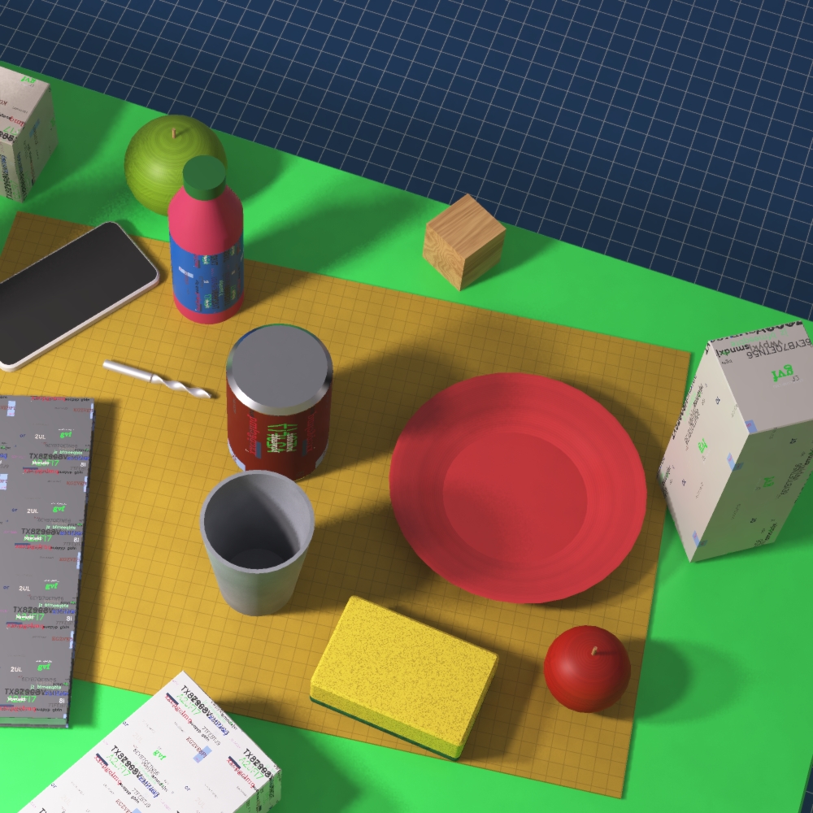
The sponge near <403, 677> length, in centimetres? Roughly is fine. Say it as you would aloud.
Eleven centimetres

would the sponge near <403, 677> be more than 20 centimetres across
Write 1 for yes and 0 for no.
0

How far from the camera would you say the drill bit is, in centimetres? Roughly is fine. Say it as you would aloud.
One hundred forty-seven centimetres

